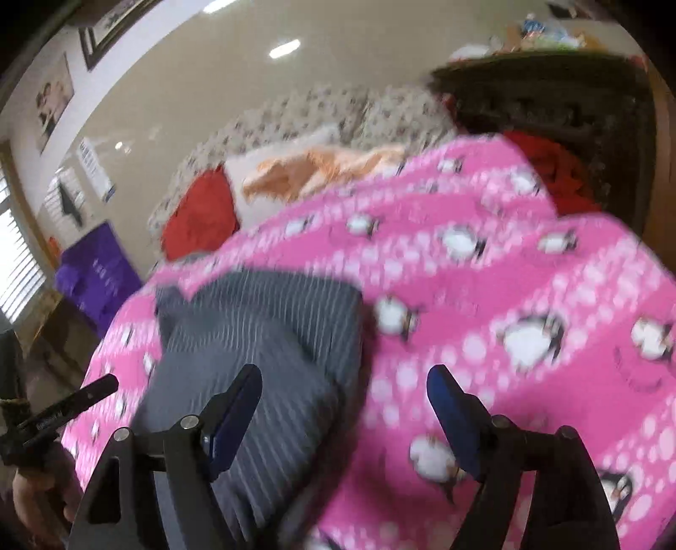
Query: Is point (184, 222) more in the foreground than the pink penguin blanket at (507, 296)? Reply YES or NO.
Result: NO
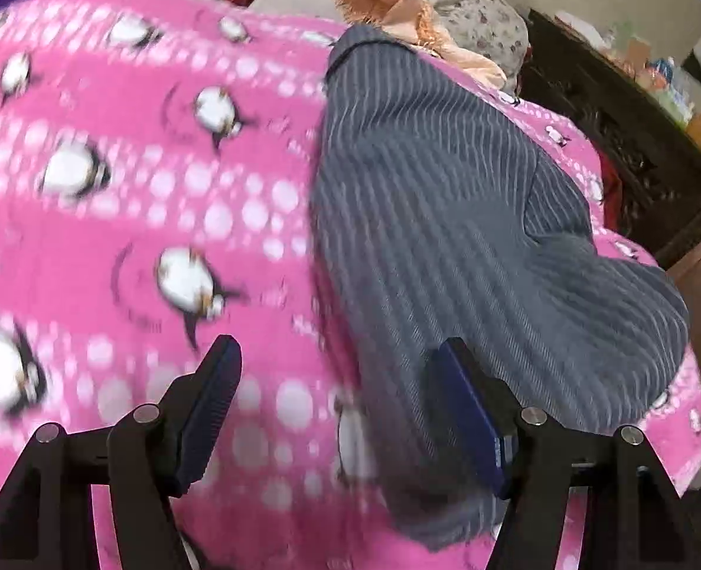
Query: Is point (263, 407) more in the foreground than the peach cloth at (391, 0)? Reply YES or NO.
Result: YES
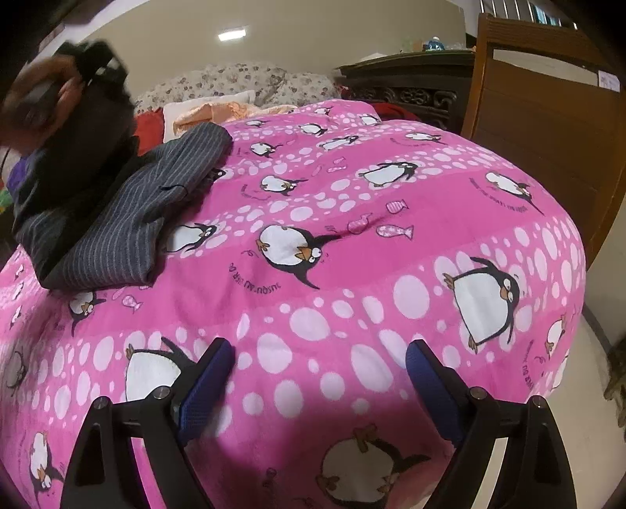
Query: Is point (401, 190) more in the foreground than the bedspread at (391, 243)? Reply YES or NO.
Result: NO
